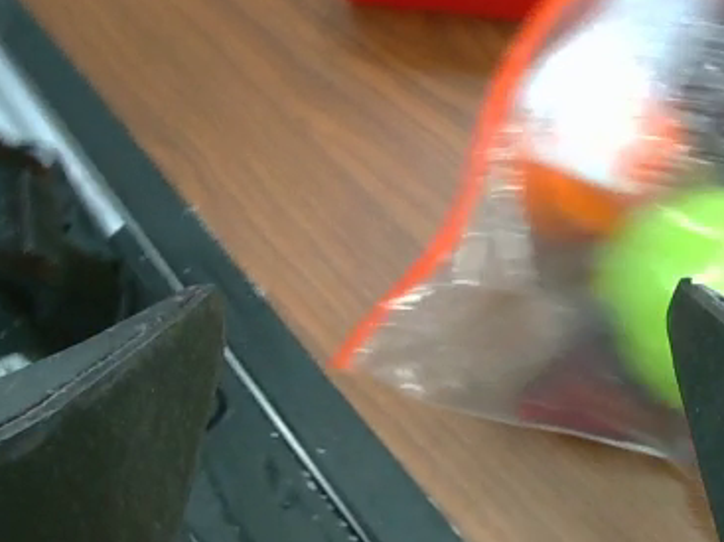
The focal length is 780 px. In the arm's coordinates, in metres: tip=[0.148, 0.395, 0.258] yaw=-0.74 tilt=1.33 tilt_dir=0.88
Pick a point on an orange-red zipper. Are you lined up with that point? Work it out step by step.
Orange-red zipper: pixel (419, 276)
Where the gripper would land, going straight down: (549, 463)
Error right in the image: about -0.044 m
Error up in the image: about 0.066 m
Image right, in the arm's axes = (cos(yaw), sin(yaw)) = (cos(-0.74), sin(-0.74)) = (0.738, -0.674)
Image up, in the arm's axes = (-sin(yaw), cos(yaw)) = (0.674, 0.738)
Move = error right * image right + error up * image up = -0.044 * (0.738, -0.674) + 0.066 * (0.674, 0.738) = (0.012, 0.078) m
Goal = tip + move = (0.148, 0.395) + (0.012, 0.078) = (0.160, 0.473) m
Distance to move = sqrt(0.012^2 + 0.078^2) = 0.079 m
Lined up (within 0.02 m)? 0.079 >= 0.02, so no
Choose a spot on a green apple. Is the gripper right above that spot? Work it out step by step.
Green apple: pixel (723, 265)
Where the gripper would land, going straight down: (549, 463)
Error right in the image: about 0.071 m
Error up in the image: about 0.047 m
Image right, in the arm's axes = (cos(yaw), sin(yaw)) = (cos(-0.74), sin(-0.74)) = (0.738, -0.674)
Image up, in the arm's axes = (-sin(yaw), cos(yaw)) = (0.674, 0.738)
Move = error right * image right + error up * image up = 0.071 * (0.738, -0.674) + 0.047 * (0.674, 0.738) = (0.084, -0.013) m
Goal = tip + move = (0.148, 0.395) + (0.084, -0.013) = (0.232, 0.382) m
Distance to move = sqrt(0.084^2 + (-0.013)^2) = 0.085 m
Lined up (within 0.02 m)? 0.085 >= 0.02, so no
